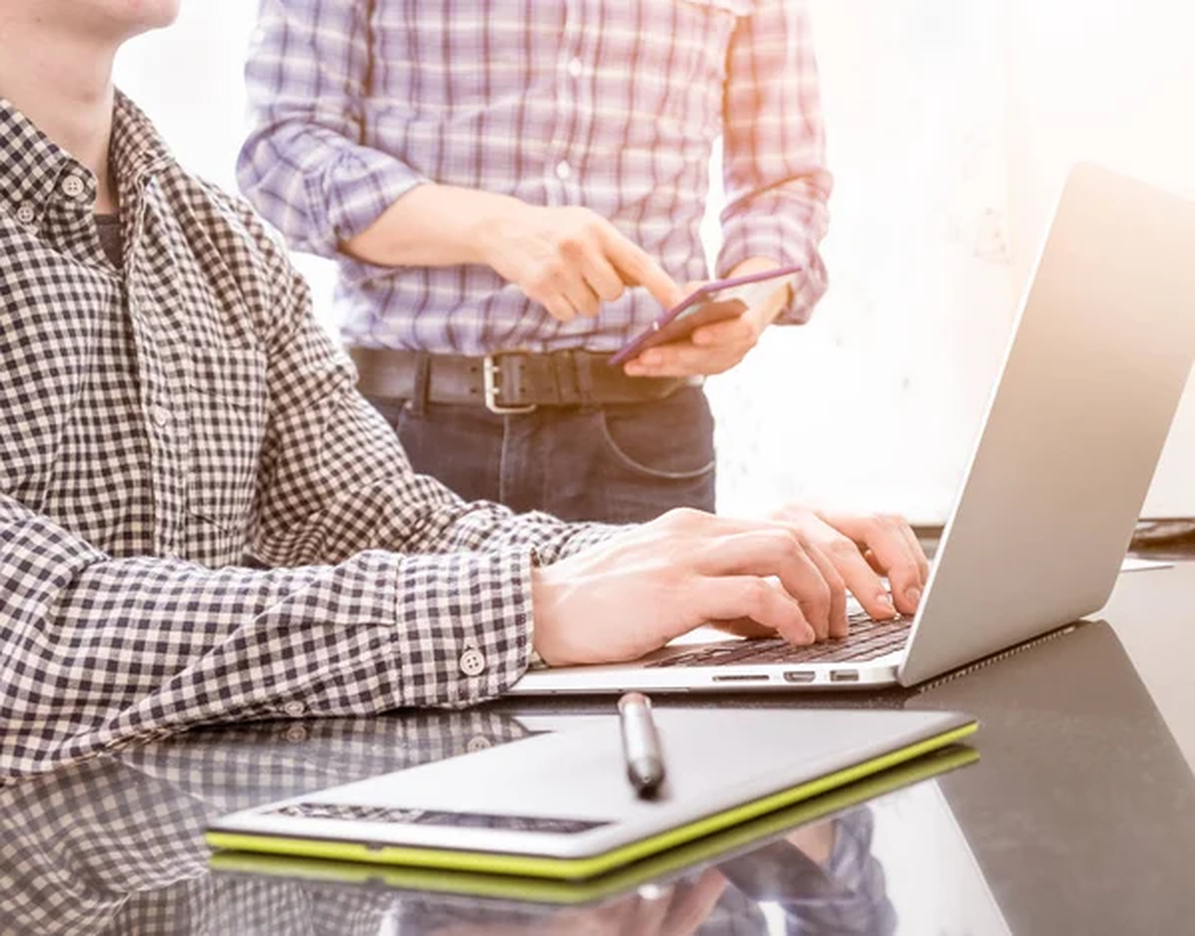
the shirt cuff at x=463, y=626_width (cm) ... 8
